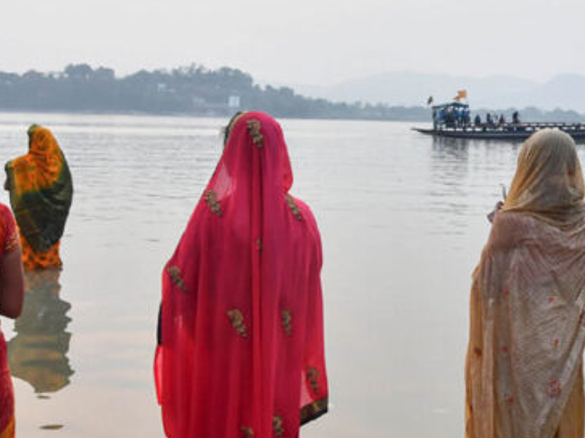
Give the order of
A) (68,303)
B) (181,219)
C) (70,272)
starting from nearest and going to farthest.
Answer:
(68,303) → (70,272) → (181,219)

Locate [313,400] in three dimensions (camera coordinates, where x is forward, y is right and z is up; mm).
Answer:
(3623, 79, -685)

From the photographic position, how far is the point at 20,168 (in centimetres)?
1000

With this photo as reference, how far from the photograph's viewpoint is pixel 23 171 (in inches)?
394

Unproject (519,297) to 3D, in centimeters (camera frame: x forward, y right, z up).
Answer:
(368, 88, -30)

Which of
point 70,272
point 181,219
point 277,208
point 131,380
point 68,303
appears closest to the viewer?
point 277,208

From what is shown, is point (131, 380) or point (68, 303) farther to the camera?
point (68, 303)

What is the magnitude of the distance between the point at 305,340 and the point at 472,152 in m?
40.0

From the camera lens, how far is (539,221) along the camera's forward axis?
366 centimetres

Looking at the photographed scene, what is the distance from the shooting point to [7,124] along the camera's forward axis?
75.7 m

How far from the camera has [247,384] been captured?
3.38 meters

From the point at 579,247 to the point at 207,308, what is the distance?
57.5 inches

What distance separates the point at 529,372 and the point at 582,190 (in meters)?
0.74

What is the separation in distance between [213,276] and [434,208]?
15.3m

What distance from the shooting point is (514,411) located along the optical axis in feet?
12.2

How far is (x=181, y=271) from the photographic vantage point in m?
3.46

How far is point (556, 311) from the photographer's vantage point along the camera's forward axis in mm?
3693

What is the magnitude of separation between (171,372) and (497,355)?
1249mm

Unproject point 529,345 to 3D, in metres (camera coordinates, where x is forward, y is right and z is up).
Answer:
(3.68, 0.92, -0.49)

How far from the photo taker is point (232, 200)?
3389mm

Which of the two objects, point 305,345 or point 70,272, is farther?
point 70,272

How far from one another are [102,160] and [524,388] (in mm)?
28747
